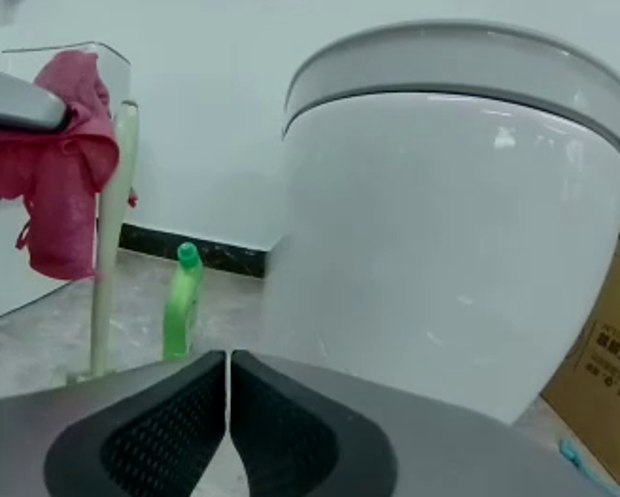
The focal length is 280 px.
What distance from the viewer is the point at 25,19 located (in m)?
0.516

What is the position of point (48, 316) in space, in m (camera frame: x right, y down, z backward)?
(-0.513, 0.155, -0.417)

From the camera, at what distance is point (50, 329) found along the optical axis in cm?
39.2

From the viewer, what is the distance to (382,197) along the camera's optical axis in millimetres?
175

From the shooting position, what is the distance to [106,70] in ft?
1.495

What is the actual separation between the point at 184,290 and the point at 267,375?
1.156 ft

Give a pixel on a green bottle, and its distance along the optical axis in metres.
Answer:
(180, 299), 0.395 metres

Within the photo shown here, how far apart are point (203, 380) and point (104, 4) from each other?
1.152 metres

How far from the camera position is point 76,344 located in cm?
39.2

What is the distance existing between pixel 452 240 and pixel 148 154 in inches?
34.32

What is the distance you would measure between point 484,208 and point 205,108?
811 mm

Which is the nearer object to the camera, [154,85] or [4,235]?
[4,235]

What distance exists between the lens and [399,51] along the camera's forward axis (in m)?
0.147

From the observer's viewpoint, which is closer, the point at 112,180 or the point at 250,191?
the point at 112,180

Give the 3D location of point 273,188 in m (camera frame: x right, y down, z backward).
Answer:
(-0.105, -0.179, -0.830)

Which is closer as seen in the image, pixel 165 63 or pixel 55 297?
pixel 55 297

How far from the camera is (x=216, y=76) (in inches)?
28.25

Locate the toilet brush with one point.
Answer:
[99, 299]

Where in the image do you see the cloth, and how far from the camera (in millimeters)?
(63,169), 133 millimeters

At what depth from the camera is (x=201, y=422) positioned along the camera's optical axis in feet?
0.285
